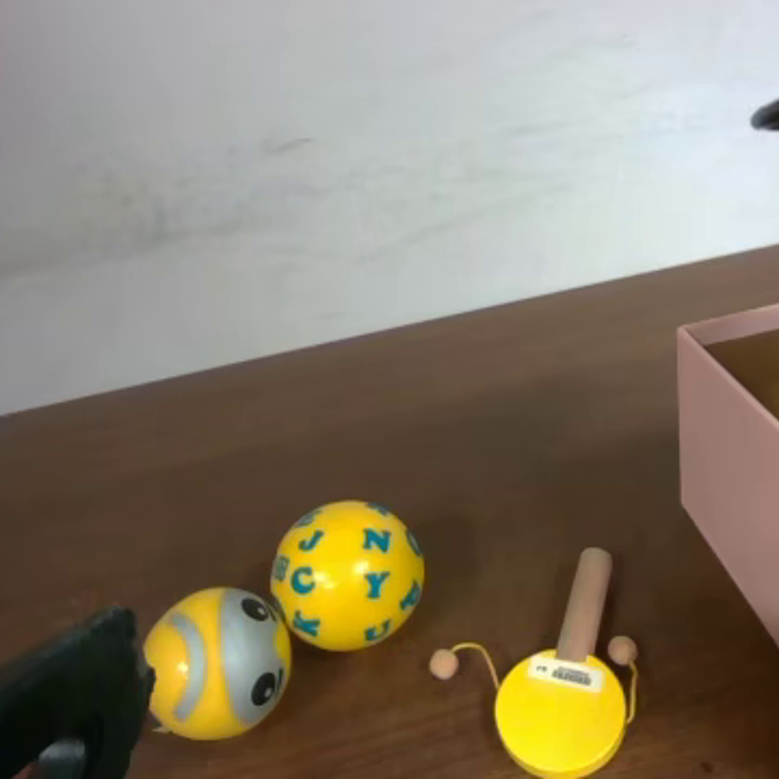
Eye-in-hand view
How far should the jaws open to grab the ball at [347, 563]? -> 2.4 inches.
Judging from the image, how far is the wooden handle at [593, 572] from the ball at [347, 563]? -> 4.3 inches.
